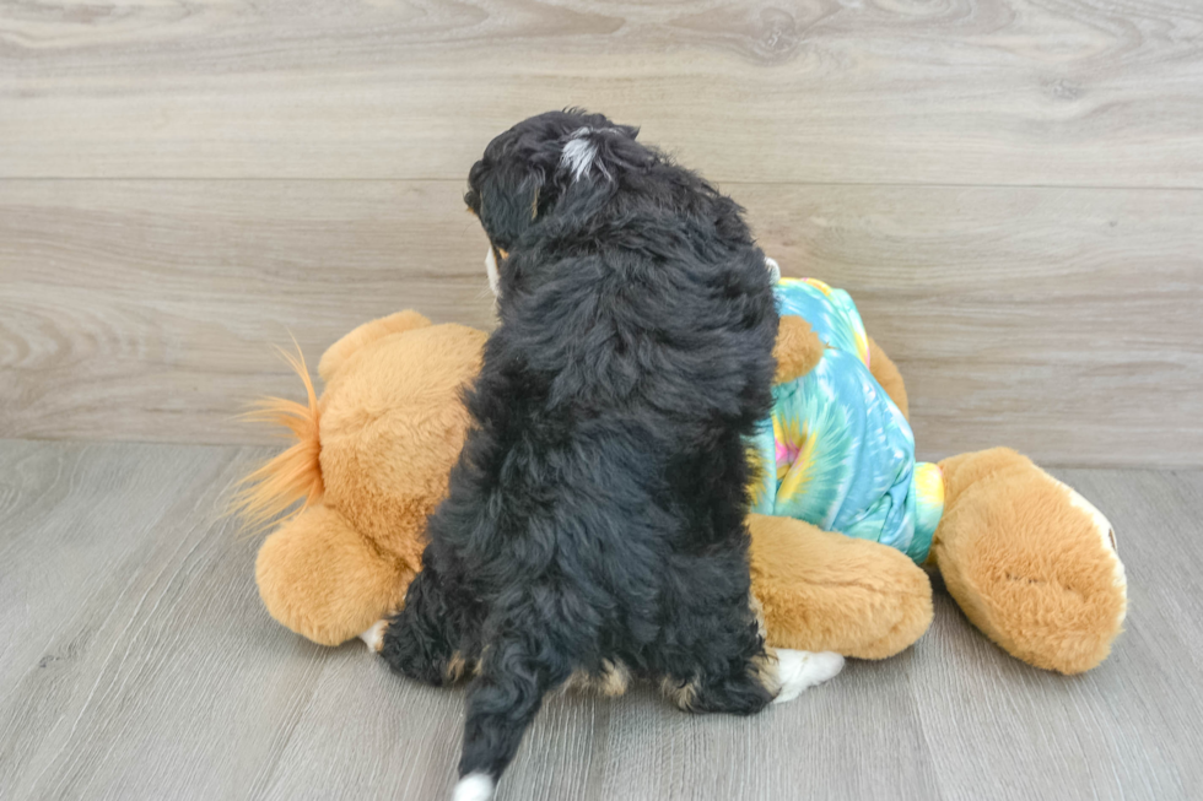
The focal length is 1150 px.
(1) What's the front-to-back distance from the black puppy at pixel (603, 444) to the teddy bear at pixel (800, 499), relative to the camera (inches)? Reply in plain English.
Solution: The teddy bear at pixel (800, 499) sits 4.1 in further back.
(2) What's the range from the camera to the spot at pixel (534, 317) (inches)? Reply in plain English.
Solution: The camera is 21.4 in from the spot at pixel (534, 317).
(3) Determine whether the spot at pixel (938, 665) is positioned farther from the camera than the spot at pixel (406, 180).
Solution: no
(4) If you stretched a string from the black puppy at pixel (603, 444) straight to the teddy bear at pixel (800, 499), how long would it be (inches)? Reply in plain English.
Solution: approx 6.1 in
(5) Work out how far the spot at pixel (1032, 407) is from the camera's viewpoint. (in inches) Reply in plain English.
Solution: 31.3 in, roughly.
